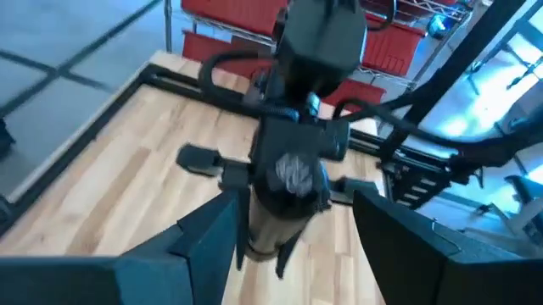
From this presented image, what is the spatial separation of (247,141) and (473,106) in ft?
9.27

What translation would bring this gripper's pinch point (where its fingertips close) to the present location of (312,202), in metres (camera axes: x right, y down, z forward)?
(0.007, 0.002, 0.008)

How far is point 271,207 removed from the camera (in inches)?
4.63

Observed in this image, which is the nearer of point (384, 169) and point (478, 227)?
point (384, 169)

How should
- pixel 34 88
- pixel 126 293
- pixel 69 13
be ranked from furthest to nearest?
pixel 69 13, pixel 34 88, pixel 126 293

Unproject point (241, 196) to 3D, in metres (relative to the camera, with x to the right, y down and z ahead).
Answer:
(-0.027, 0.036, 0.236)

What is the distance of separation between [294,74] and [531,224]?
2.10m

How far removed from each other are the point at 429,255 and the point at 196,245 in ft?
0.18

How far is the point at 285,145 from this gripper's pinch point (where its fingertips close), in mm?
85

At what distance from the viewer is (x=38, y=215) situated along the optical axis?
1.579 feet

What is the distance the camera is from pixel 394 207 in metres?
0.09

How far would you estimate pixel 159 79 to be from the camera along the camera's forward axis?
2.568ft

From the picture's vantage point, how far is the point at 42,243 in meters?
0.46

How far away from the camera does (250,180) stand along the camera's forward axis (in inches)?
9.70

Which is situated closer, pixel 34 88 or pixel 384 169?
pixel 384 169

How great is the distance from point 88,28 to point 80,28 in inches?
2.12

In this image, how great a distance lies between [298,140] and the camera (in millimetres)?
191

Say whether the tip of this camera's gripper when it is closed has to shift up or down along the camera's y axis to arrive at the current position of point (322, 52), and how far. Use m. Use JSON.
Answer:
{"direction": "up", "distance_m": 0.087}

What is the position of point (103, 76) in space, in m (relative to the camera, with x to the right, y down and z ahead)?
(-1.094, -0.504, 1.755)

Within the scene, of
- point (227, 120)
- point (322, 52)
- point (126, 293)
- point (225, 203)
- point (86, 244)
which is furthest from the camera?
point (227, 120)

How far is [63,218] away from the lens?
48.9 centimetres

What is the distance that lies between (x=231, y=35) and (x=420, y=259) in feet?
4.58

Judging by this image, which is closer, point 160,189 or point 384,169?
point 160,189

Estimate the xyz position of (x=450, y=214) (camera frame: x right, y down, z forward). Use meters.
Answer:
(1.166, 0.396, 1.787)

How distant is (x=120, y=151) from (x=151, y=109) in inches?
6.21

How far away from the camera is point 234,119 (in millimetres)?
787

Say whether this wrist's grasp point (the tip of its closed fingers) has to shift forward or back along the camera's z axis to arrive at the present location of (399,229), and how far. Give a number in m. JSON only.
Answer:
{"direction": "back", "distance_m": 0.034}
